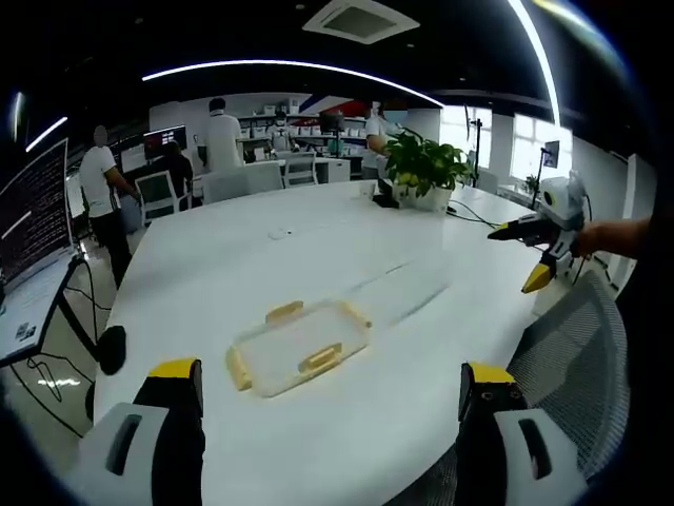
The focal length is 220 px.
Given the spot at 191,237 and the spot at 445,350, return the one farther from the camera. The spot at 191,237.
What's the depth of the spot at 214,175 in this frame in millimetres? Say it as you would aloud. One thousand six millimetres.
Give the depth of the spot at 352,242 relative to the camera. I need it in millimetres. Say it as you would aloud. Five hundred sixty-nine millimetres.
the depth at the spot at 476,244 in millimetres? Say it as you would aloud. Five hundred ninety-four millimetres.
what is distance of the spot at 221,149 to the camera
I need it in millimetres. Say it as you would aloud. Two thousand eighty-four millimetres.
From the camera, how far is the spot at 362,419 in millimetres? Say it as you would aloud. One hundred ninety-six millimetres.
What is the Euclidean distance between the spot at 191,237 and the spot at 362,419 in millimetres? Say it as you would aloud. Six hundred eighty-two millimetres.
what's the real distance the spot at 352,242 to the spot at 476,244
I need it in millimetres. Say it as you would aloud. Four hundred millimetres.
